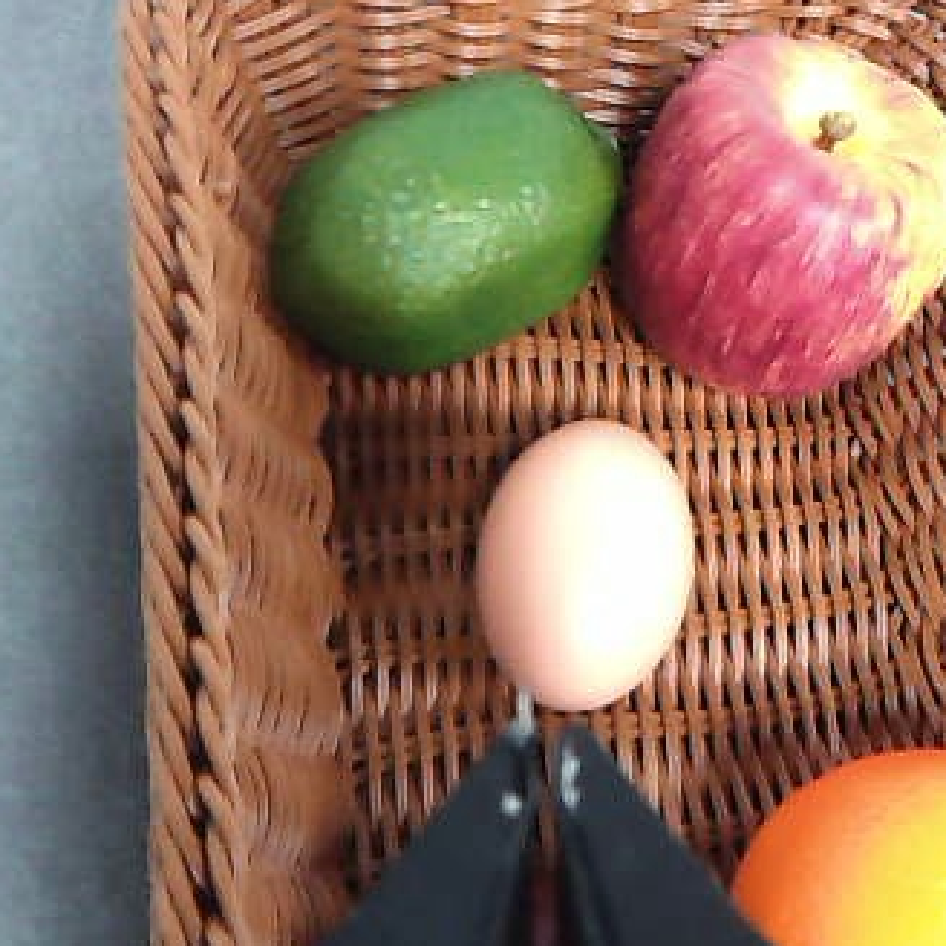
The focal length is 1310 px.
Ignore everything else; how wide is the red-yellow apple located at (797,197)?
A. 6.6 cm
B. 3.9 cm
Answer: A
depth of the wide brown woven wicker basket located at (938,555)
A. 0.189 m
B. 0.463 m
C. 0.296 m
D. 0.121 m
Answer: C
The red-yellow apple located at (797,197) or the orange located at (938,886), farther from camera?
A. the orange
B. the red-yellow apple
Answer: B
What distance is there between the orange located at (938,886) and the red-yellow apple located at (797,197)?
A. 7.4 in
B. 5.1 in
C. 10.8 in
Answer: B
